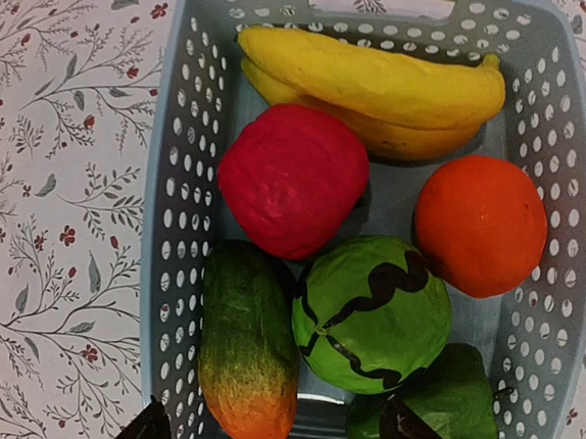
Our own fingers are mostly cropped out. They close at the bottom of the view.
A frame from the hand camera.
Input: Is the food near (x=373, y=312) right of the gripper or left of it? Tell me briefly.
Output: Looks like right.
Input: Is the banana near (x=393, y=88) right of the gripper or left of it? Tell me briefly.
Output: Looks like right.
Input: how far is the banana near (x=393, y=88) in front of gripper along the direction its pointing
Tell me briefly.
Output: Close to 99 millimetres.
